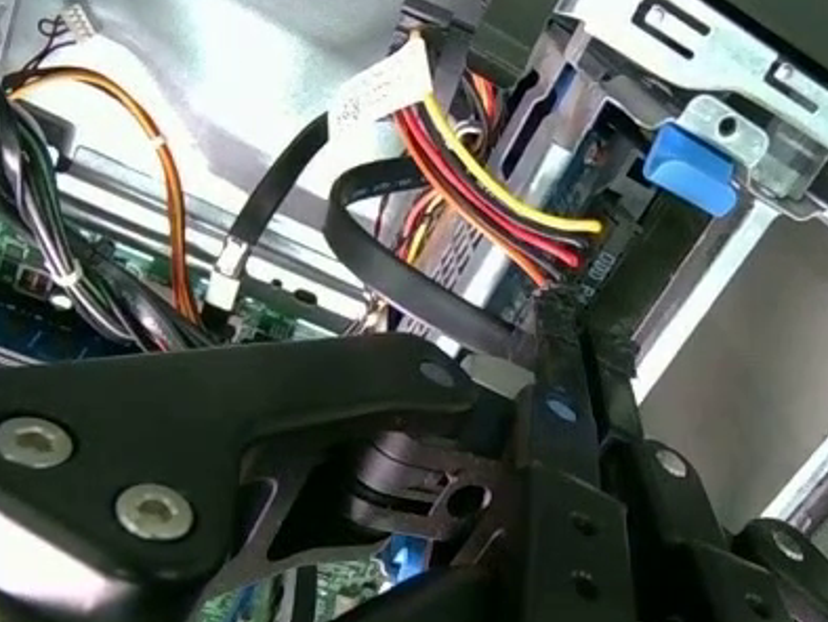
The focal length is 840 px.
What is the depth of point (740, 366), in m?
0.25
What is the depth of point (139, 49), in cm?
26.9
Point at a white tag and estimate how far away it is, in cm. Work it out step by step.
Pixel: (398, 80)
Edges: (330, 127), (427, 61)
Apparent size = sqrt((427 - 330)^2 + (127 - 61)^2) = 117 px
Real size ≈ 2.4 cm
Distance = focal length * real size / apparent size = 840 * 2.4 / 117 = 17.2 cm
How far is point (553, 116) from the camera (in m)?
0.17
